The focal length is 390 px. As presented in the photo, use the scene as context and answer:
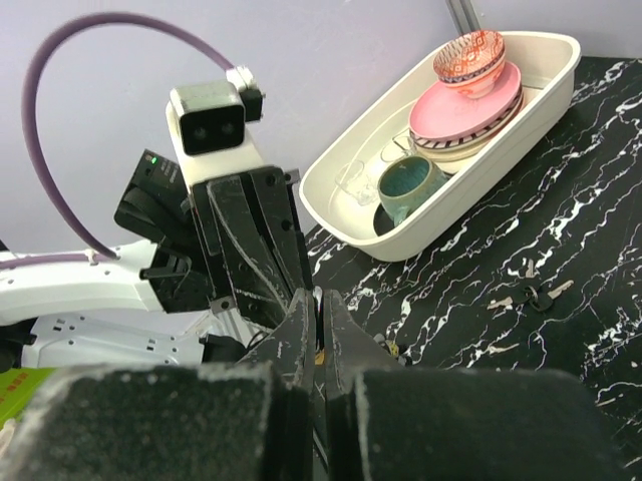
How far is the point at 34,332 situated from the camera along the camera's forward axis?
0.43 metres

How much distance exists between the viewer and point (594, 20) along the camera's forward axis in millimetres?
615

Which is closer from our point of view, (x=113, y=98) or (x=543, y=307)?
(x=543, y=307)

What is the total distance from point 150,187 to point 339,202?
0.50 metres

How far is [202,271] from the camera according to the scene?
35.5 centimetres

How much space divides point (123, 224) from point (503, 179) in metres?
0.53

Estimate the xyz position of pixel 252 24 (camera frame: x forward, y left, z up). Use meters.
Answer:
(0.654, 0.122, 0.370)

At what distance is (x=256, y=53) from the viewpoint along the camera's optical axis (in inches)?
26.65

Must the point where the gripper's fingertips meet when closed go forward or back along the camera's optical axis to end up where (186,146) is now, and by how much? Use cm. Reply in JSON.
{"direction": "forward", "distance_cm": 10.3}

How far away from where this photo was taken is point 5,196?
0.62 m

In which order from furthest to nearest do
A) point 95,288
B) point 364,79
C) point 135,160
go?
1. point 364,79
2. point 135,160
3. point 95,288

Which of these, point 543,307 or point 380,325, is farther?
point 380,325

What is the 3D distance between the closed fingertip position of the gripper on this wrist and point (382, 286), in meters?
0.48

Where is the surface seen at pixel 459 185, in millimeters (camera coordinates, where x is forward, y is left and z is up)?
(549, -189, 82)

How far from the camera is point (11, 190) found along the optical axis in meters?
0.62

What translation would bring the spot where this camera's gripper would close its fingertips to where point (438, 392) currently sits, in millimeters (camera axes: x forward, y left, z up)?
(-116, -12, 7)

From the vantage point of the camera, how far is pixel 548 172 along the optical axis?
566 millimetres

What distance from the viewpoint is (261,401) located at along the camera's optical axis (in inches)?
1.54

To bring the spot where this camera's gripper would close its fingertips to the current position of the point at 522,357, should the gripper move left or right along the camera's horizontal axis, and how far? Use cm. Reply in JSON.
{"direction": "right", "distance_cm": 22.3}

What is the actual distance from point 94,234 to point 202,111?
0.58 metres

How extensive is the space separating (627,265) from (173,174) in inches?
18.91

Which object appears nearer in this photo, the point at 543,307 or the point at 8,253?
the point at 8,253

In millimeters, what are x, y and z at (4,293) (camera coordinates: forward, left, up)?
(366, 302, -46)

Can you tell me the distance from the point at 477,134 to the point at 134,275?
0.55m

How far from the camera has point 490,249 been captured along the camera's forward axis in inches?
21.51

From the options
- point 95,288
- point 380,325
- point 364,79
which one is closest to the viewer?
point 95,288

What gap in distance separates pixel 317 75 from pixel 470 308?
50.6 cm
